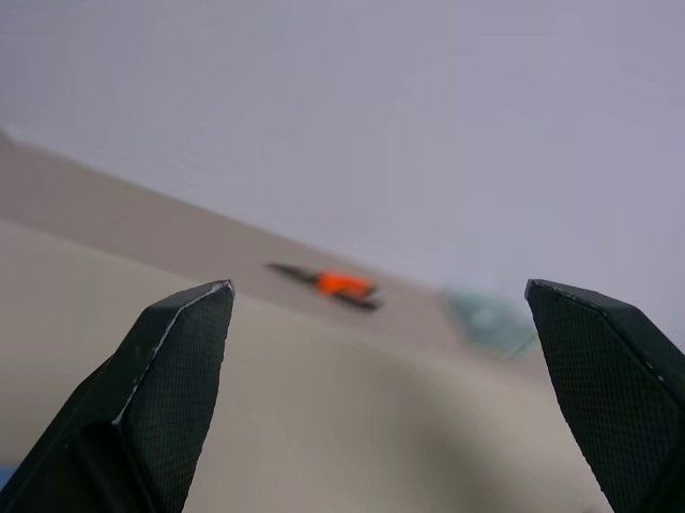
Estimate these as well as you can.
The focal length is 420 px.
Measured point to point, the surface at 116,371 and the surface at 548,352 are 8.5 cm apart.
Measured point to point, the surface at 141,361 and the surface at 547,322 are 8.2 cm apart.
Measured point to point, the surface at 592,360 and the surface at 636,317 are 1.1 cm apart.
